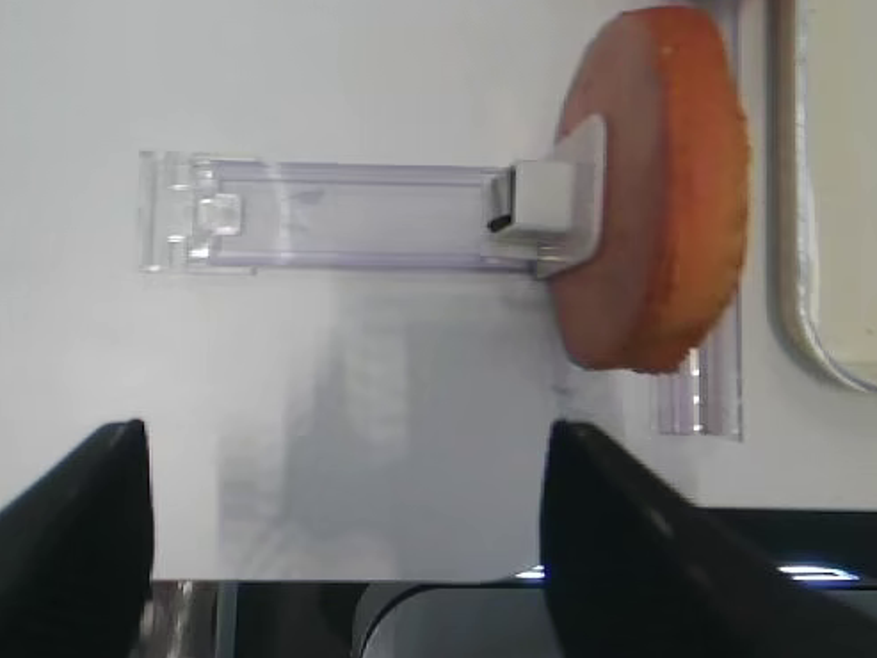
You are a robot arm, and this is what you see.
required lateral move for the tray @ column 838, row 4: right
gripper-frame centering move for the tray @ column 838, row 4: 166 millimetres right, then 41 millimetres up
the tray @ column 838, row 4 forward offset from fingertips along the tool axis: 197 millimetres
